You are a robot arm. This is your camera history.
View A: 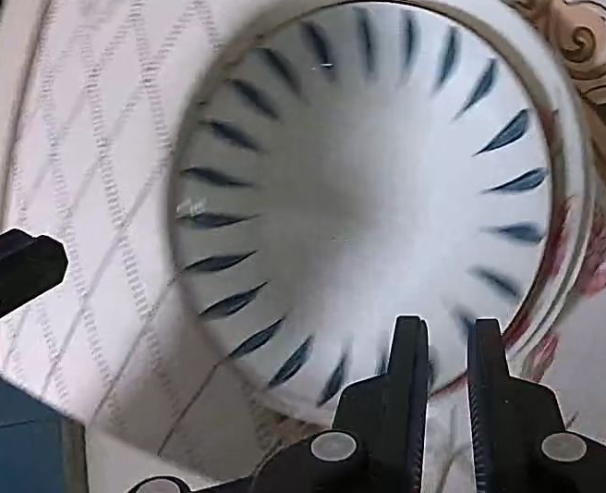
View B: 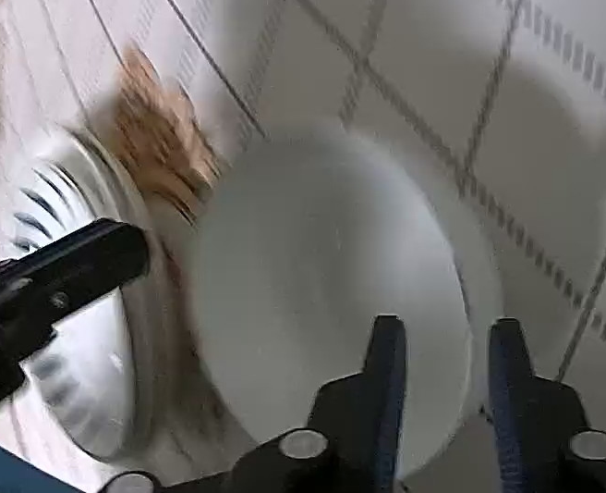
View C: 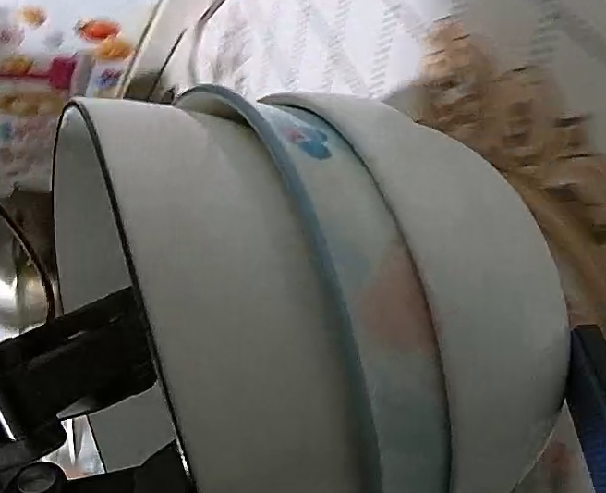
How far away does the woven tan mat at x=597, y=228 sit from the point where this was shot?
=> 182 millimetres
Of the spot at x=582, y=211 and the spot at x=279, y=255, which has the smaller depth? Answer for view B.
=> the spot at x=582, y=211
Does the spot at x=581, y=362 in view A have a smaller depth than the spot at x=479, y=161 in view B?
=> no
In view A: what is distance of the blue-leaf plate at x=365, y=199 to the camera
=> 265 millimetres
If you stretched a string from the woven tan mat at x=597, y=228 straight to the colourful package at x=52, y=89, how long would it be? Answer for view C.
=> 897 millimetres
